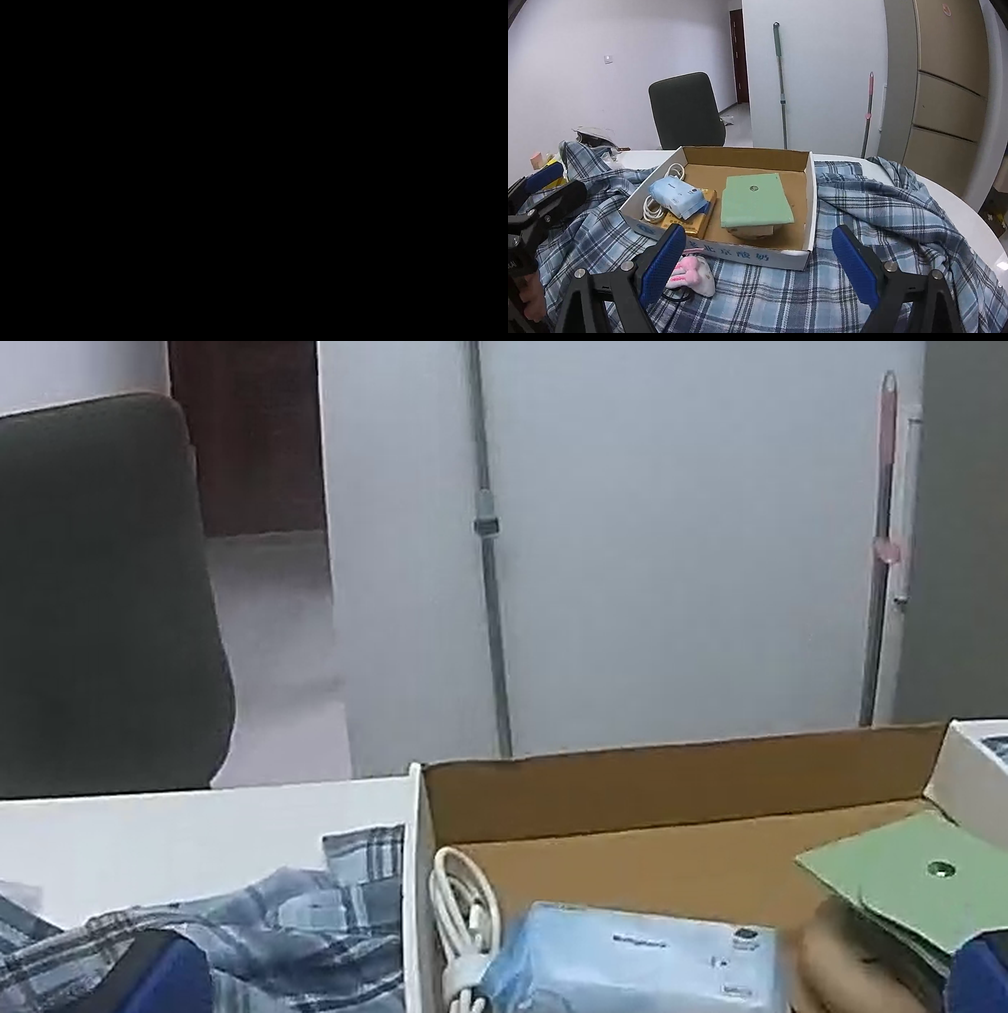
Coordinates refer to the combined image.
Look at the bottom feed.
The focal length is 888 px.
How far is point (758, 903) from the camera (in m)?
0.327
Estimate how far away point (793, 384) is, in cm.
131.2
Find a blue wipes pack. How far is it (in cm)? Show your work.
Location: (640, 981)
Endpoints: (484, 967), (786, 998)
Span in the image = √((786 - 484)² + (998 - 967)²) = 304 px
Real span ≈ 8.3 cm
Depth = focal length × real span / span in the image = 888 × 8.3 / 304 = 24.2 cm
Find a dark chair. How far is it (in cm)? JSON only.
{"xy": [65, 600], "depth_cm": 86.4}
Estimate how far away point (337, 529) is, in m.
1.340
